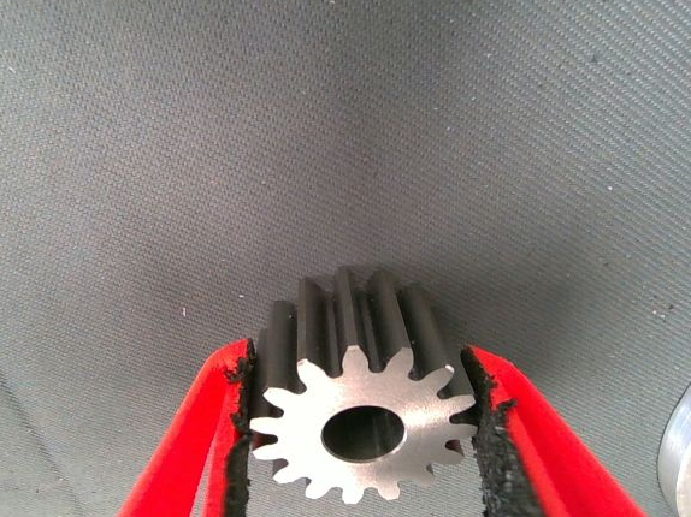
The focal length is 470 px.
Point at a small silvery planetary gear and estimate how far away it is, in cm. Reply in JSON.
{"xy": [362, 393], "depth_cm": 7.5}
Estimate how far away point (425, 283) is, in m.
0.095
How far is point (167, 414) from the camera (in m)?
0.111
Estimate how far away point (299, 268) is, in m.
0.092
